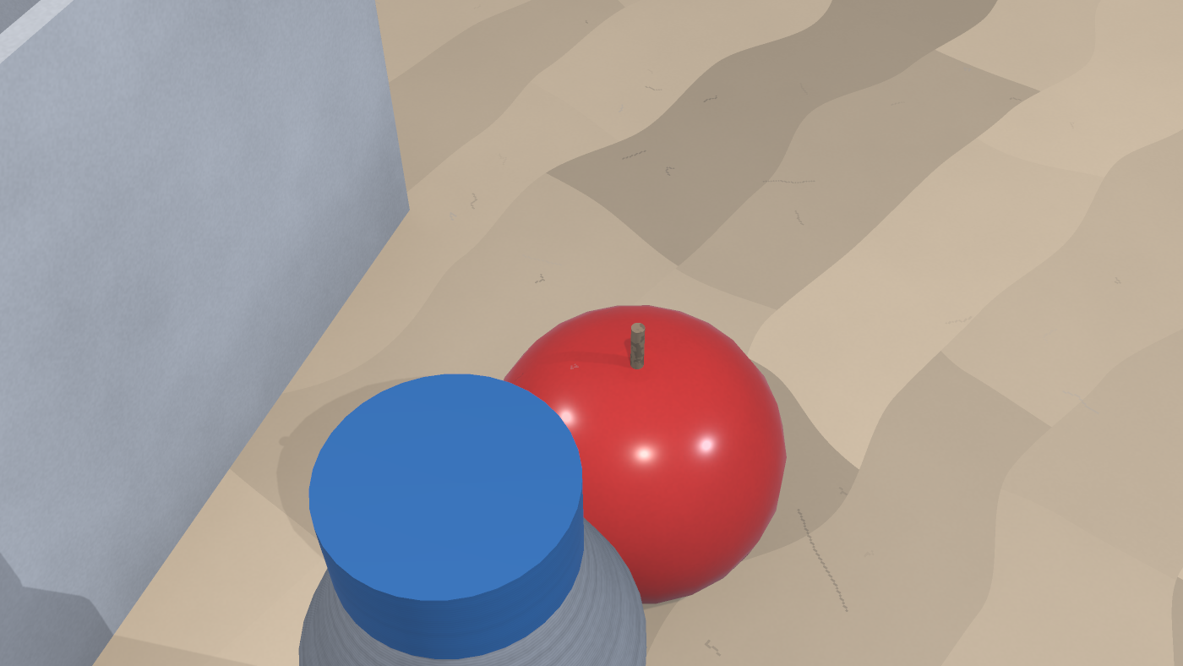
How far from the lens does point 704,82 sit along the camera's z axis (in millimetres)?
371

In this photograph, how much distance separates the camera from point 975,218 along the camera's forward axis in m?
0.33

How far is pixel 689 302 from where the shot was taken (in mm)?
310

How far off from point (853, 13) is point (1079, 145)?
0.09 m

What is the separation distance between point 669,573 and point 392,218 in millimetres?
144

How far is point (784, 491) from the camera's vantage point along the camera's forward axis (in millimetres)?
272

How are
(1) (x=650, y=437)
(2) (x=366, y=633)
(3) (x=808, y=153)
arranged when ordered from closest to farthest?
1. (2) (x=366, y=633)
2. (1) (x=650, y=437)
3. (3) (x=808, y=153)

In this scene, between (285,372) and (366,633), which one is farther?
(285,372)

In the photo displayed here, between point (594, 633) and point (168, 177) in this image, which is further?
point (168, 177)

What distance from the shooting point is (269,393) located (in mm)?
287

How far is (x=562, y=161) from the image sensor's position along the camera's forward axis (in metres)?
0.35

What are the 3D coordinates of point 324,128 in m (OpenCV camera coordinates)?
(-0.061, -0.047, 0.278)

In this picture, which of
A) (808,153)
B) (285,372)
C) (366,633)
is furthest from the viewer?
(808,153)

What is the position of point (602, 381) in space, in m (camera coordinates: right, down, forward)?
(0.002, 0.009, 0.222)

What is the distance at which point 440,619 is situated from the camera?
0.414ft

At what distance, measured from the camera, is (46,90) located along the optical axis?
0.19 meters

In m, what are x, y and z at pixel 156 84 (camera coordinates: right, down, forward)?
(-0.078, -0.045, 0.217)

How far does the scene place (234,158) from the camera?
24.6 cm

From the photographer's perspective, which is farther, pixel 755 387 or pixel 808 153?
pixel 808 153

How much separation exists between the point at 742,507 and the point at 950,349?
10.1 centimetres

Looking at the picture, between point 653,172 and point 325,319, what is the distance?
0.337 ft

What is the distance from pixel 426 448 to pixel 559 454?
1.5 cm

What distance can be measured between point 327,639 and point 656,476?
83 millimetres
